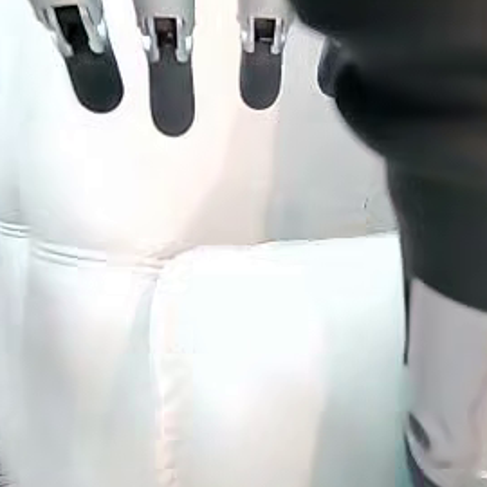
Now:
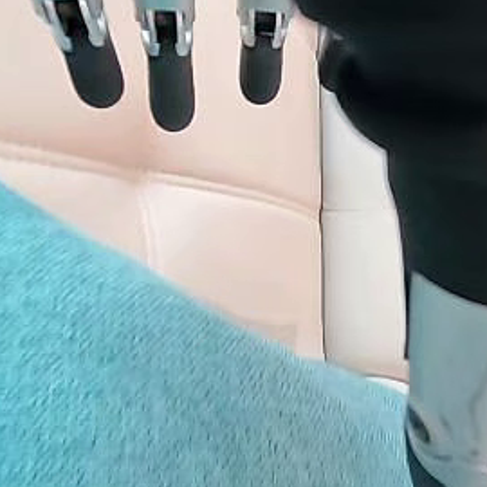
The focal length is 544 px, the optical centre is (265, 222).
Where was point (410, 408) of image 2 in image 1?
on the gripper
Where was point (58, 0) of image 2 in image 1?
on the gripper
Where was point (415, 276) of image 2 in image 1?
on the gripper
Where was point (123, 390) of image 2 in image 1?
out of view
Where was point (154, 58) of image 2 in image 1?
on the gripper
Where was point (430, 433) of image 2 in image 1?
on the gripper
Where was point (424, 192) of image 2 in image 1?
on the gripper
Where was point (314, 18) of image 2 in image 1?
on the gripper
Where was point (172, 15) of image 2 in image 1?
on the gripper
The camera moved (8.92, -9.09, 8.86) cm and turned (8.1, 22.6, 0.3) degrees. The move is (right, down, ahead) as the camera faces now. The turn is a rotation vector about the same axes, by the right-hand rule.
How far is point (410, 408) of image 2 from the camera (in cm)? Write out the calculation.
Same point in image 1: it moves with the camera, so can't triangulate
Estimated depth ≈ 8.5 cm
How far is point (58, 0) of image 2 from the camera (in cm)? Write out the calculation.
Same point in image 1: it moves with the camera, so can't triangulate
Estimated depth ≈ 13.7 cm
